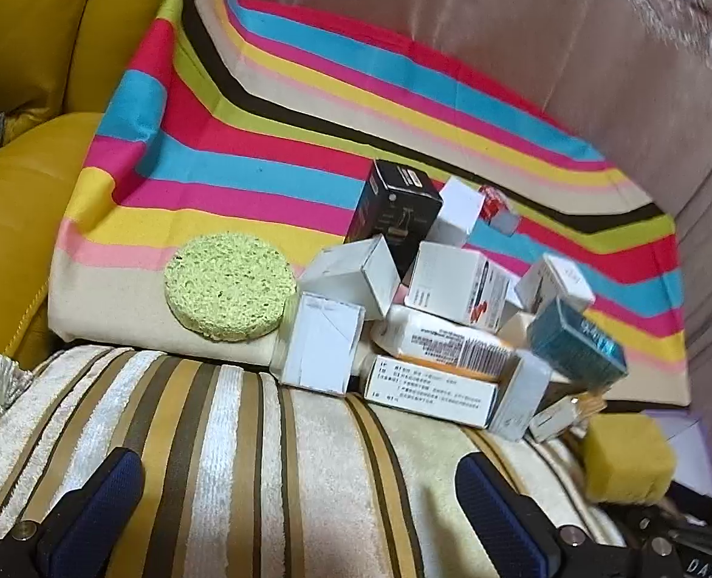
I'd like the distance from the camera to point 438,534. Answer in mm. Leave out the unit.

106

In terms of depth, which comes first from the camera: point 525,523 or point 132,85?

point 525,523

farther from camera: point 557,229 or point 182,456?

point 557,229

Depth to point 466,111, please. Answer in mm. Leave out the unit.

634

